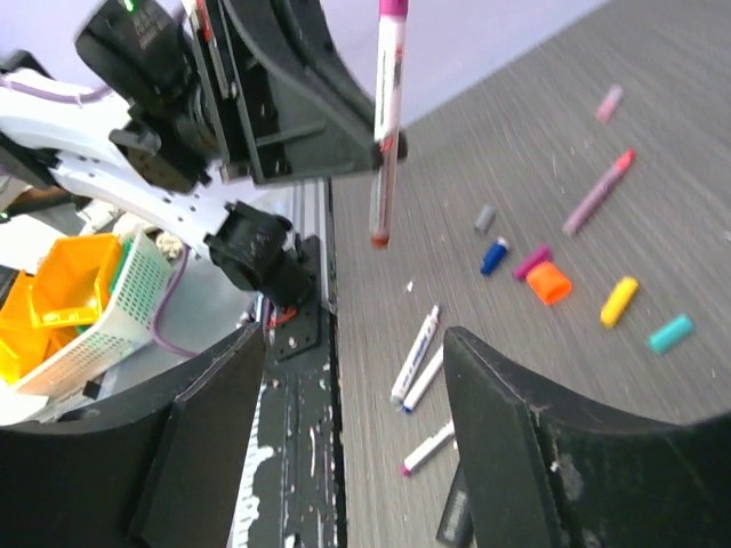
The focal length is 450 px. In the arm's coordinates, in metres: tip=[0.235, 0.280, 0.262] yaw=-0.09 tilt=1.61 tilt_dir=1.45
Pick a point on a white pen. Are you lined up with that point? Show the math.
White pen: pixel (417, 353)
Spot straight below the gripper: (545, 514)
Gap right in the image ≈ -0.079 m
Gap up in the image ≈ 0.156 m
Image right, in the arm's axes = (cos(yaw), sin(yaw)) = (cos(-0.09), sin(-0.09)) = (0.996, -0.090)
Image up, in the arm's axes = (-sin(yaw), cos(yaw)) = (0.090, 0.996)
Move = gap right × image right + gap up × image up = -0.079 × (0.996, -0.090) + 0.156 × (0.090, 0.996) = (-0.065, 0.162) m
Goal = tip + move = (0.235, 0.280) + (-0.065, 0.162) = (0.170, 0.442) m
Distance to move = √((-0.065)² + 0.162²) = 0.175 m
Lined up (within 0.02 m)? 0.175 ≥ 0.02, so no
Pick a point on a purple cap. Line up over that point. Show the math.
Purple cap: pixel (541, 254)
Spot straight below the gripper: (545, 514)
Gap right in the image ≈ 0.060 m
Gap up in the image ≈ 0.213 m
Image right, in the arm's axes = (cos(yaw), sin(yaw)) = (cos(-0.09), sin(-0.09)) = (0.996, -0.090)
Image up, in the arm's axes = (-sin(yaw), cos(yaw)) = (0.090, 0.996)
Move = gap right × image right + gap up × image up = 0.060 × (0.996, -0.090) + 0.213 × (0.090, 0.996) = (0.079, 0.207) m
Goal = tip + move = (0.235, 0.280) + (0.079, 0.207) = (0.314, 0.487) m
Distance to move = √(0.079² + 0.207²) = 0.222 m
Lined up already (within 0.02 m)? 0.222 ≥ 0.02, so no
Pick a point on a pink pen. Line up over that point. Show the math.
Pink pen: pixel (579, 216)
Spot straight below the gripper: (545, 514)
Gap right in the image ≈ 0.103 m
Gap up in the image ≈ 0.244 m
Image right, in the arm's axes = (cos(yaw), sin(yaw)) = (cos(-0.09), sin(-0.09)) = (0.996, -0.090)
Image up, in the arm's axes = (-sin(yaw), cos(yaw)) = (0.090, 0.996)
Move = gap right × image right + gap up × image up = 0.103 × (0.996, -0.090) + 0.244 × (0.090, 0.996) = (0.125, 0.234) m
Goal = tip + move = (0.235, 0.280) + (0.125, 0.234) = (0.360, 0.514) m
Distance to move = √(0.125² + 0.234²) = 0.265 m
Lined up already (within 0.02 m)? 0.265 ≥ 0.02, so no
